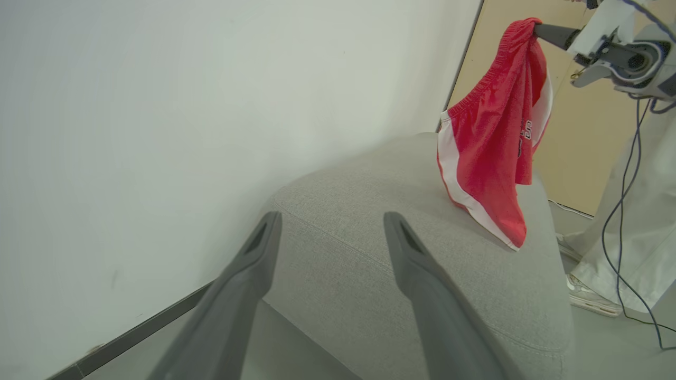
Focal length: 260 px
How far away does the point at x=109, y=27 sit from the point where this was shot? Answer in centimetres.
29.0 centimetres
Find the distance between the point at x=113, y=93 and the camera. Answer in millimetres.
321 millimetres
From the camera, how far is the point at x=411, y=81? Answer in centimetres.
109.1 centimetres
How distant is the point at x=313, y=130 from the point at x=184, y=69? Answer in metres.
0.362 metres
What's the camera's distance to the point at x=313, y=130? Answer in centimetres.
70.1 centimetres
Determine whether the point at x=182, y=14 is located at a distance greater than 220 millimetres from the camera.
yes
